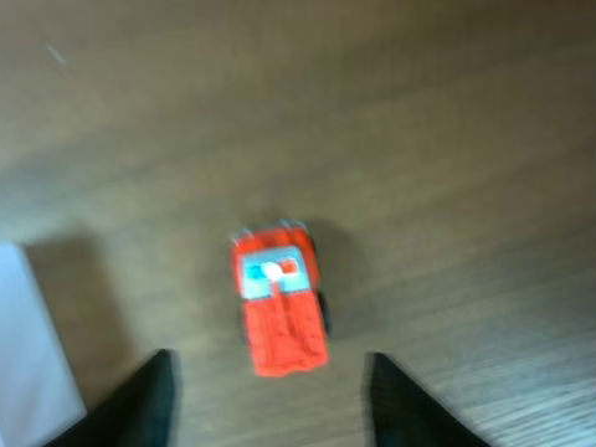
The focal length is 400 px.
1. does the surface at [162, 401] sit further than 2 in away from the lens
yep
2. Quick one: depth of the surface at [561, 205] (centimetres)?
32.7
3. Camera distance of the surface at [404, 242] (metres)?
0.321
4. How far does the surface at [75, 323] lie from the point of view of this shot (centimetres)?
30.8
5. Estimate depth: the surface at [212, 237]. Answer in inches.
12.5
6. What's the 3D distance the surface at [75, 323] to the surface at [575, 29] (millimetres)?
469
